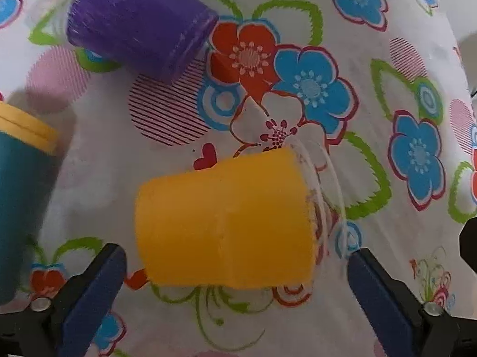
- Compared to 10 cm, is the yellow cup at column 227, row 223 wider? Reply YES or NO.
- NO
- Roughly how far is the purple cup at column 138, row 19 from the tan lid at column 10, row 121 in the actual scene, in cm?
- 8.3 cm
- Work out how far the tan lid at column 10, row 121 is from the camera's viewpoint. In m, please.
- 0.101 m
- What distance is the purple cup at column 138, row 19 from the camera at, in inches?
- 4.8 in
